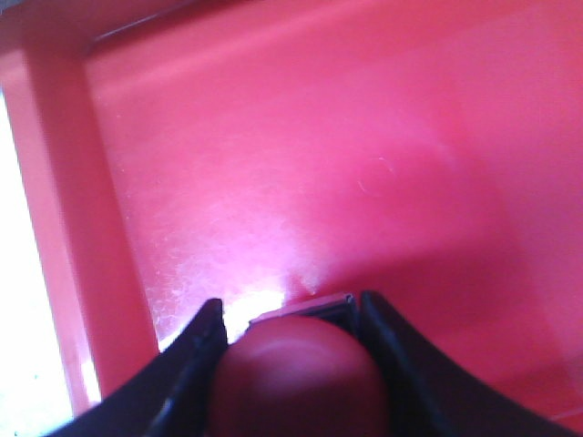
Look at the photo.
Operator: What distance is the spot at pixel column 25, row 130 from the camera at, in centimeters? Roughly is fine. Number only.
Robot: 18
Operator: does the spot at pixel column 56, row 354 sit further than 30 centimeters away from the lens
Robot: no
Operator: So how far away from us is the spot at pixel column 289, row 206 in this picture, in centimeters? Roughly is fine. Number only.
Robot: 19
